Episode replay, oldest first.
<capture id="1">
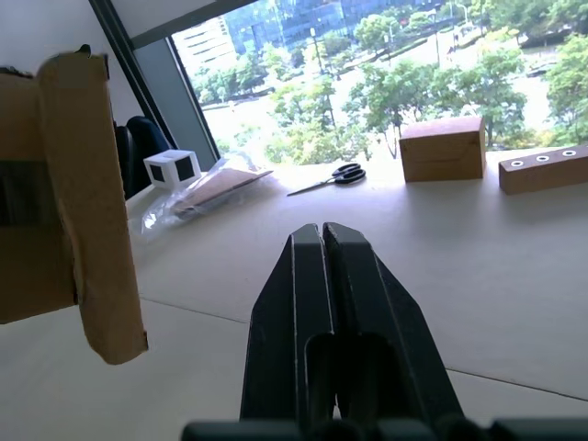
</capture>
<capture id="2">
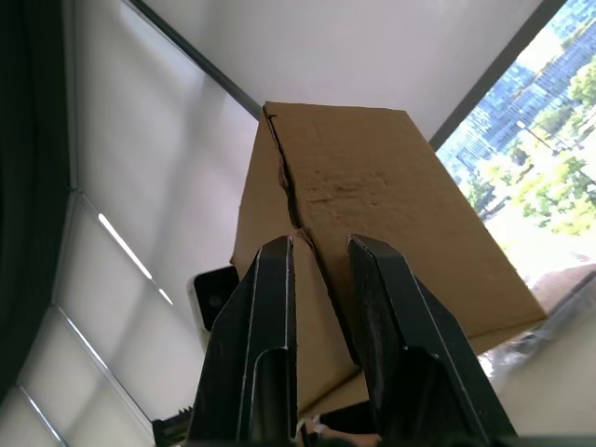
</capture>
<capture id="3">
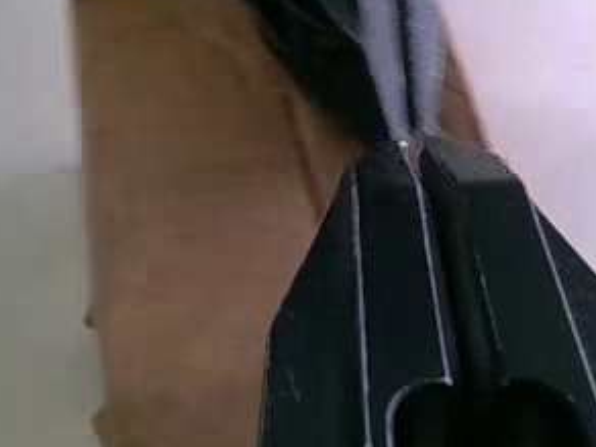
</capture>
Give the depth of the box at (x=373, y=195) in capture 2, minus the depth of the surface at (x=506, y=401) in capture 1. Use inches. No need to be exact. -3 inches
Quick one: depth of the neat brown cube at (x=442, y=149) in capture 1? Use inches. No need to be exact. approx. 17 inches
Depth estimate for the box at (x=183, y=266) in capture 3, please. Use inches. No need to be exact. approx. 4 inches
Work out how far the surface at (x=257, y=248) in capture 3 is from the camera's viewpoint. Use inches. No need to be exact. approx. 5 inches
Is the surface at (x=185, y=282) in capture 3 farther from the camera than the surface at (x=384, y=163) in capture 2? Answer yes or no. no
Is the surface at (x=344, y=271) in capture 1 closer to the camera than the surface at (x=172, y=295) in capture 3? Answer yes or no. yes
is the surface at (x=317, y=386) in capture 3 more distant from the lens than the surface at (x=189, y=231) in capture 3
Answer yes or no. no
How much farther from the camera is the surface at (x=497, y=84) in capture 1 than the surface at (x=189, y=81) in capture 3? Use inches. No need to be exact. 35 inches
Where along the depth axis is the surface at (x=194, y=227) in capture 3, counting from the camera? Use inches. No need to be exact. approx. 5 inches
